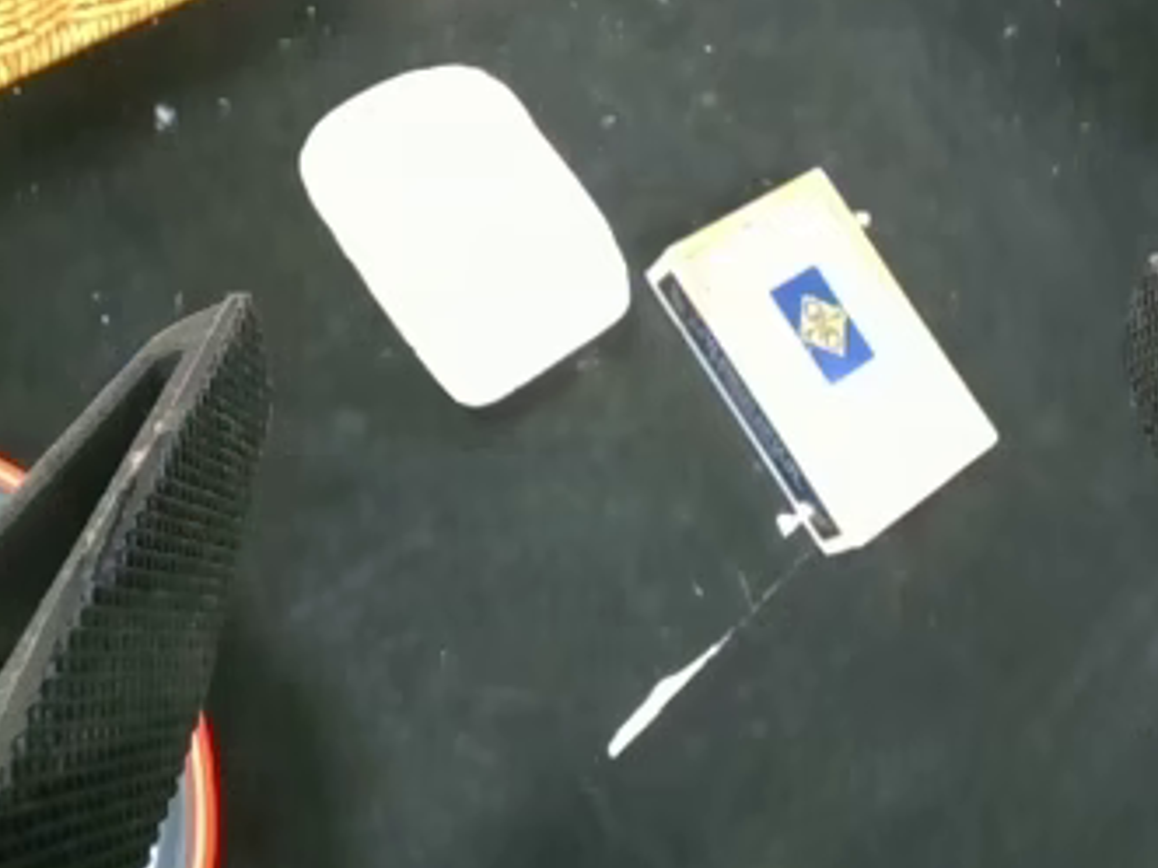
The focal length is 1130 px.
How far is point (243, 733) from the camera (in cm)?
25.0
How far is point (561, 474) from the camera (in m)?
0.29
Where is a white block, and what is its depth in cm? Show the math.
Position in the image: (460, 215)
Opposite edges: (375, 87), (556, 358)
Apparent size = sqrt((556 - 375)^2 + (358 - 87)^2) = 326 px
Physical size ≈ 8.5 cm
Distance = focal length * physical size / apparent size = 1130 * 8.5 / 326 = 29.5 cm
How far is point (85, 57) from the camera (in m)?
0.29
